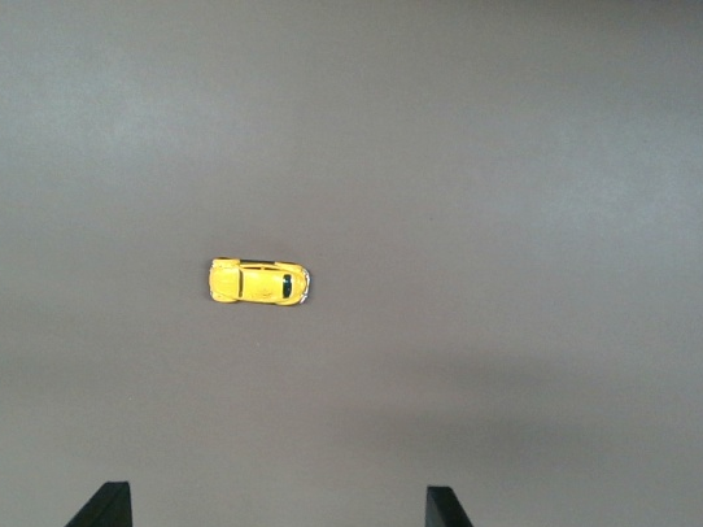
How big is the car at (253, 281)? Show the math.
Real span ≈ 10.8 cm
Edge pixels: (208, 280), (308, 284)
Apparent span = √((308 − 208)² + (284 − 280)²) = 100 px
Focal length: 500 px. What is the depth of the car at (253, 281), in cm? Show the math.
Distance from the camera = focal length × real span ÷ apparent span = 500 × 10.8 ÷ 100 = 54.0 cm
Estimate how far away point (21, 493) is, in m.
0.62
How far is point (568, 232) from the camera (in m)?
0.56
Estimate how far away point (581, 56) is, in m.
0.52
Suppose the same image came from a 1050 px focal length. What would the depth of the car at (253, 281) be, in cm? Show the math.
Distance from the camera = focal length × real span ÷ apparent span = 1050 × 10.8 ÷ 100 = 113.4 cm
